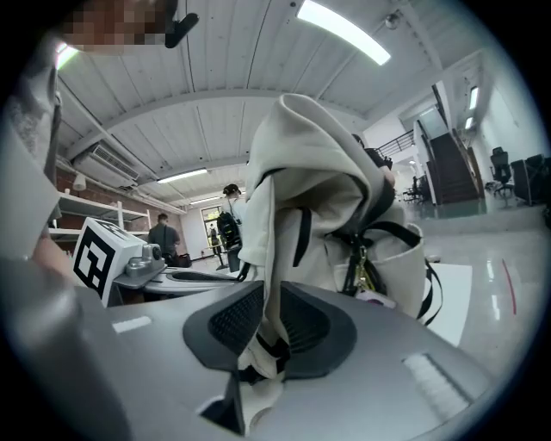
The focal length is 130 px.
### Please report the distance between the lens and the metal clip located at <362, 267>.
1) 0.25 m 2) 0.05 m 3) 0.12 m
3) 0.12 m

### Depth of the spot at <325, 177> from the viewer?
1) 0.11 m 2) 0.05 m
1) 0.11 m

### Between the spot at <168, 233> and the metal clip located at <362, 267>, how far is it?
1) 0.51 m 2) 0.23 m 3) 2.44 m 4) 1.11 m
3) 2.44 m

### Is distance camera to the spot at <229, 108> smaller than 3.6 m?
1) Yes 2) No
1) Yes

### Say the depth of the spot at <168, 233>.
1) 6.91 m 2) 13.78 m 3) 1.74 m 4) 3.47 m
3) 1.74 m

### Measured from the camera, is the spot at <323, 174> farther than the spot at <308, 265>?
1) No 2) Yes
1) No

### What's the z-distance of the spot at <224, 108> from the camera?
1) 0.72 m 2) 3.43 m 3) 1.57 m 4) 7.48 m
3) 1.57 m

